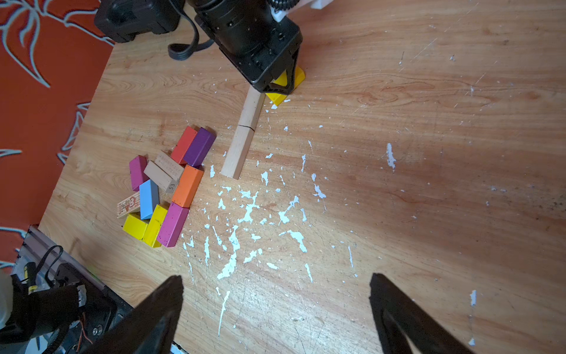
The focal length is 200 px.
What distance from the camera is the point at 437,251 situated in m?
0.195

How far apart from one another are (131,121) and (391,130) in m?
0.510

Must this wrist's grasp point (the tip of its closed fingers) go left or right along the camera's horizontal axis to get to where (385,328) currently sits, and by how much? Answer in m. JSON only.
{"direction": "right", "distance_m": 0.046}

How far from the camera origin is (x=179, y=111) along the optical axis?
390mm

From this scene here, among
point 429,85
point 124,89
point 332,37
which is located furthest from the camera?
point 124,89

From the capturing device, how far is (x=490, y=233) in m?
0.184

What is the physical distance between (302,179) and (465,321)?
0.649ft

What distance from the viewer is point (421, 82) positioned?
9.31 inches

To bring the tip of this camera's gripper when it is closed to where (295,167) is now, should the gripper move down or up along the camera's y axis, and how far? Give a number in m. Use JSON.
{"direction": "up", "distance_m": 0.057}

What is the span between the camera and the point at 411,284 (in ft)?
0.645

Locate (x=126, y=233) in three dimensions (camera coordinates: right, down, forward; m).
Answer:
(-0.279, 0.106, 0.366)

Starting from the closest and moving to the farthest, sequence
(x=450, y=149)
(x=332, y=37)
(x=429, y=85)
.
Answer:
(x=450, y=149), (x=429, y=85), (x=332, y=37)

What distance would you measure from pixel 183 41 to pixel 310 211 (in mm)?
446

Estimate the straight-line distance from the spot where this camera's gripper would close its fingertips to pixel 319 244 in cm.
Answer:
15.3

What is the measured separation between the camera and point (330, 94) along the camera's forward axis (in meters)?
0.277

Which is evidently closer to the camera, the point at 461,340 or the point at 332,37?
the point at 461,340

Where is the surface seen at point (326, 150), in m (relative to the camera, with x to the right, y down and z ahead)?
(0.065, -0.027, 0.261)

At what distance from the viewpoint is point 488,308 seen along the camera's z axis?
0.569 feet

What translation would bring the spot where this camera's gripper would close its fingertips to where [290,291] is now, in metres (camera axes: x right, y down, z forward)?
(0.015, 0.082, 0.142)

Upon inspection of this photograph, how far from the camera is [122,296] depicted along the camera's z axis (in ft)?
1.093

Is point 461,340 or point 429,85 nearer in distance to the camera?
point 461,340

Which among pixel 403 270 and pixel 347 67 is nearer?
pixel 403 270

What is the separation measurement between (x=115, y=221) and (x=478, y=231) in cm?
54.3

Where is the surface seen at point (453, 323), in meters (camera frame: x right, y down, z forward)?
(0.160, 0.127, 0.179)

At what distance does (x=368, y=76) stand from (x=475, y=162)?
0.150 m

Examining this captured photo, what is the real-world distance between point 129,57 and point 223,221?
1.668ft

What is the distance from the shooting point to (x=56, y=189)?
497mm
